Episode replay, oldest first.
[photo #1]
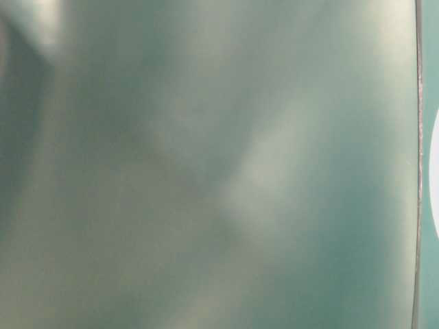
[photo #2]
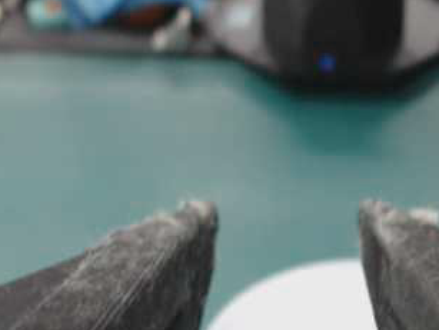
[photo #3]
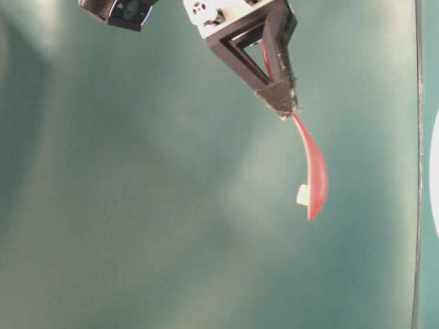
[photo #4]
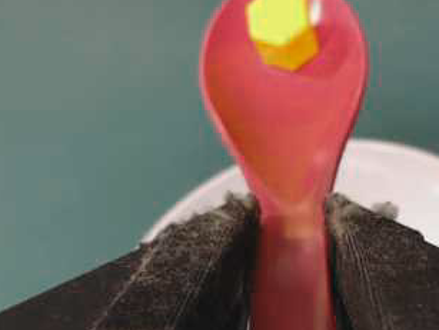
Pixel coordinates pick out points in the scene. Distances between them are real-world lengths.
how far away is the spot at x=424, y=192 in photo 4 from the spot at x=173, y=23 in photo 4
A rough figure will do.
about 215 millimetres

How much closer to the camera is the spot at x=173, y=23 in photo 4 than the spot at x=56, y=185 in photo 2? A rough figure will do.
155 millimetres

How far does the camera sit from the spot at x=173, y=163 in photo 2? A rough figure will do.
about 676 millimetres

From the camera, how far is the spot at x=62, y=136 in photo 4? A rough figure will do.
about 473 millimetres

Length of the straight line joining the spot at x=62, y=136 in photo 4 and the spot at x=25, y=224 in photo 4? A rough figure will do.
about 52 millimetres

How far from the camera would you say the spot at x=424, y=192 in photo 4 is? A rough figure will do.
about 330 millimetres

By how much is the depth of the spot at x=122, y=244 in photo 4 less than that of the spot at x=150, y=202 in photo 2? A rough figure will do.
213 millimetres

